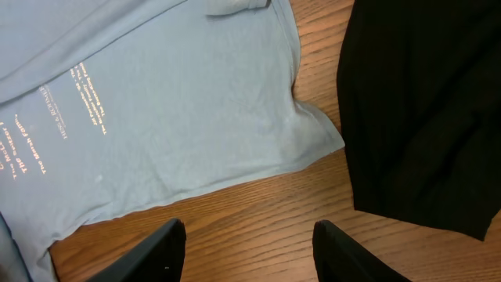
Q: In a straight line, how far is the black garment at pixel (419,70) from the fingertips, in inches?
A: Around 8.5 in
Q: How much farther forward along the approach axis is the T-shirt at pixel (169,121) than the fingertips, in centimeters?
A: Around 20.3 cm
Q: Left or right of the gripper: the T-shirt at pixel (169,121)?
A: Left
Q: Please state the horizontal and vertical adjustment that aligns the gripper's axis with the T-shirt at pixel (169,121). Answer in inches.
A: Left 3.6 in; down 1.2 in
